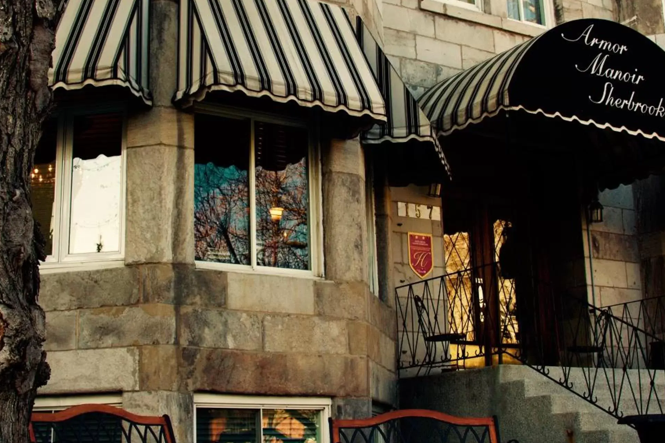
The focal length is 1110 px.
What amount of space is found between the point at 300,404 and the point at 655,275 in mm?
6481

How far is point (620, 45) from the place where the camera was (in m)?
11.9

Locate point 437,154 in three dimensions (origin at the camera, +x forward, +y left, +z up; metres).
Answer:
(11.66, -1.10, 0.70)

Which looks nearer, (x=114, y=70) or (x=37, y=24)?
(x=37, y=24)

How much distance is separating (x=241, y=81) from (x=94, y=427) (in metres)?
3.12

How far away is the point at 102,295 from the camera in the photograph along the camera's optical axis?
9.41 metres

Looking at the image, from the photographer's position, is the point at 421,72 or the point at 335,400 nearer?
the point at 335,400

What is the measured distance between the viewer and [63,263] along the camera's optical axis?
380 inches

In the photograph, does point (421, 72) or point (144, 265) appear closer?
point (144, 265)

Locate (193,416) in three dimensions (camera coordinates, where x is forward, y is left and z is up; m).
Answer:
(9.23, 1.16, -1.62)

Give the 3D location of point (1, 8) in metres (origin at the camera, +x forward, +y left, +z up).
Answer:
(4.53, 1.37, 0.88)

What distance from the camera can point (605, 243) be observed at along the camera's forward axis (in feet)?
47.5

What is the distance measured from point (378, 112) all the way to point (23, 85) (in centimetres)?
581

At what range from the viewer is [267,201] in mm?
10354

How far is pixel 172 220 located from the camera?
9.55 meters

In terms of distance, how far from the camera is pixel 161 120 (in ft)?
31.8

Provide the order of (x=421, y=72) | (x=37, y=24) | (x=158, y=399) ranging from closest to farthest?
(x=37, y=24), (x=158, y=399), (x=421, y=72)

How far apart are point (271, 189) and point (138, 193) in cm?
137

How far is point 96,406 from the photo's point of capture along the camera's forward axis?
8673 millimetres

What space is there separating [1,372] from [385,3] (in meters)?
9.94

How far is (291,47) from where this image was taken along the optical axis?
32.9 ft

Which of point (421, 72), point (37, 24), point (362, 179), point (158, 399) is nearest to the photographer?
point (37, 24)

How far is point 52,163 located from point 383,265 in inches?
157
